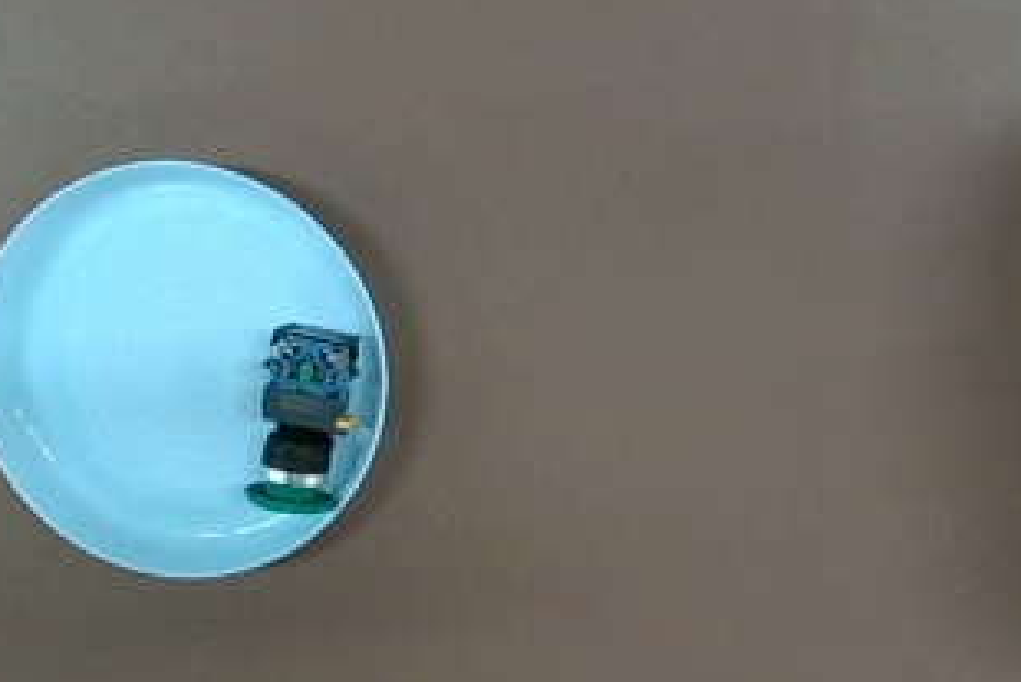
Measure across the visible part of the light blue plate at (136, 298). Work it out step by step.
Physical size ≈ 18.3 cm
Edge pixels: (177, 163), (177, 574)
Size in the image = 574 - 163 = 411 px
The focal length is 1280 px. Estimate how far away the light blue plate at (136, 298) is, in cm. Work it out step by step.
Distance = focal length × physical size / size in the image = 1280 × 18.3 / 411 = 57.0 cm
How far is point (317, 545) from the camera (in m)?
0.58
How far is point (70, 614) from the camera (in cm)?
59.6
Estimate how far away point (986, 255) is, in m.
0.55
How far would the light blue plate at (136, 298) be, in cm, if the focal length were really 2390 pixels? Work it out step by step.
Distance = focal length × physical size / size in the image = 2390 × 18.3 / 411 = 106.4 cm
